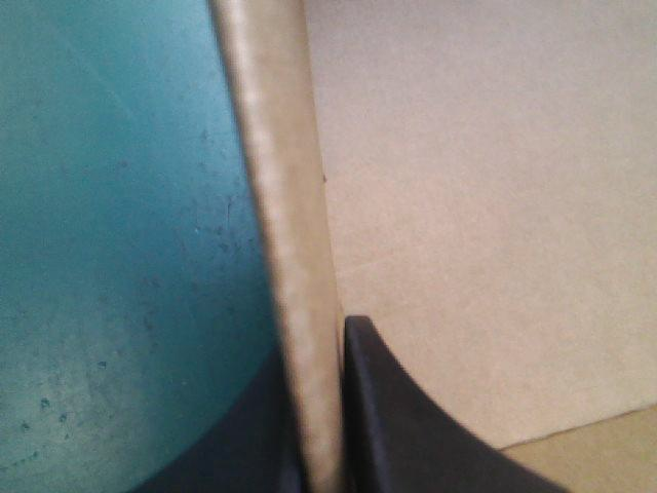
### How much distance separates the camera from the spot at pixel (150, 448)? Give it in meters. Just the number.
0.226

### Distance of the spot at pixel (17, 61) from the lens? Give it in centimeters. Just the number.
23.5

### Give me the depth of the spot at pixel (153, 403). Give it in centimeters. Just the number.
22.7

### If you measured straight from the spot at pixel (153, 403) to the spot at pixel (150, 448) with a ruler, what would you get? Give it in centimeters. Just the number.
1.9

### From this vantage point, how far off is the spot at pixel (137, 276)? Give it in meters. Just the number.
0.231

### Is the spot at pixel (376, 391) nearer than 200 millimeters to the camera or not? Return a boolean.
true

